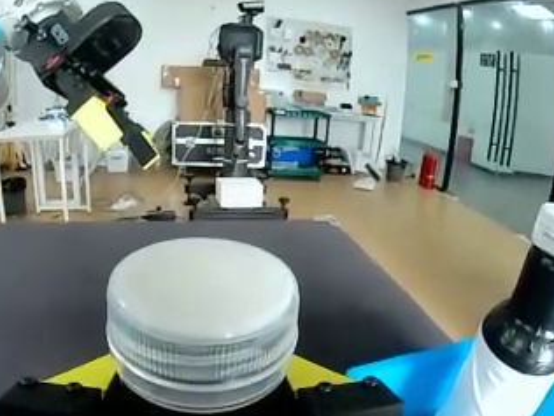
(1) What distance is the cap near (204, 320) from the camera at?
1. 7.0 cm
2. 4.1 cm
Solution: 1
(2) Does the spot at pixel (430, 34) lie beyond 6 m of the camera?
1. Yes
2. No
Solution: 2
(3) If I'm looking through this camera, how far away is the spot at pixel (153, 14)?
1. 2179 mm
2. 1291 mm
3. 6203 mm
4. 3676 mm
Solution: 4
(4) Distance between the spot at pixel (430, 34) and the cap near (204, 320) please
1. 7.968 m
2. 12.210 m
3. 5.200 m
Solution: 3
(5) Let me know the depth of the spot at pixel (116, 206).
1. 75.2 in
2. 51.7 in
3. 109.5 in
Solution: 3
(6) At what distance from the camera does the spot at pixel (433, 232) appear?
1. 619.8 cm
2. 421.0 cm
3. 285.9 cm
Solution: 3
